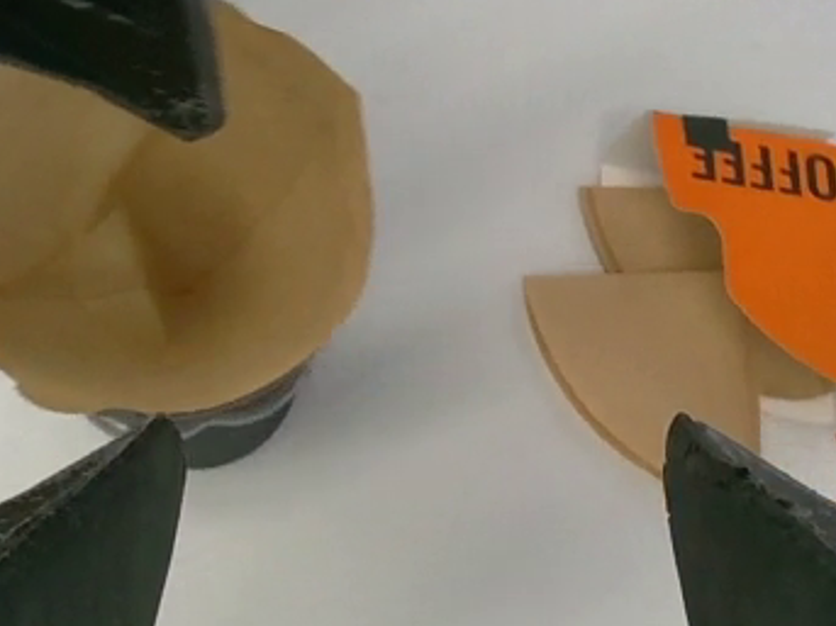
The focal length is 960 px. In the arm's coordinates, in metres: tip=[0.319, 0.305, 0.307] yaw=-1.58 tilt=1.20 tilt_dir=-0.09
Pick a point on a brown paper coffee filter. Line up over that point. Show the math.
Brown paper coffee filter: pixel (647, 347)
Where the gripper would land: (297, 558)
Offset right in the image ≈ 0.162 m
Offset up in the image ≈ 0.100 m
Image right, in the arm's axes = (cos(yaw), sin(yaw)) = (cos(-1.58), sin(-1.58)) = (-0.009, -1.000)
Image up, in the arm's axes = (-sin(yaw), cos(yaw)) = (1.000, -0.009)
Move = offset right × image right + offset up × image up = 0.162 × (-0.009, -1.000) + 0.100 × (1.000, -0.009) = (0.099, -0.163) m
Goal = tip + move = (0.319, 0.305) + (0.099, -0.163) = (0.418, 0.142) m
Length of the move = √(0.099² + (-0.163)²) = 0.191 m
Lined up before moving (within 0.02 m)? 0.191 ≥ 0.02, so no
